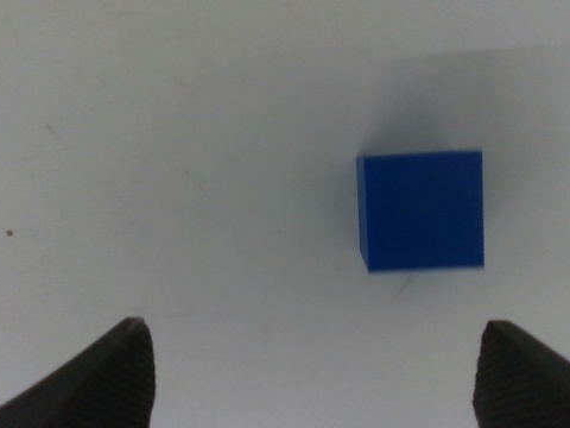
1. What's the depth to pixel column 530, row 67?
roughly 27.3 cm
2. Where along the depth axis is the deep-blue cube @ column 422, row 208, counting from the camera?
roughly 23.1 cm
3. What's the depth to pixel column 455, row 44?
roughly 27.3 cm
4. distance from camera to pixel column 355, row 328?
roughly 29.0 cm
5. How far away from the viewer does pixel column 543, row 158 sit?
roughly 27.7 cm
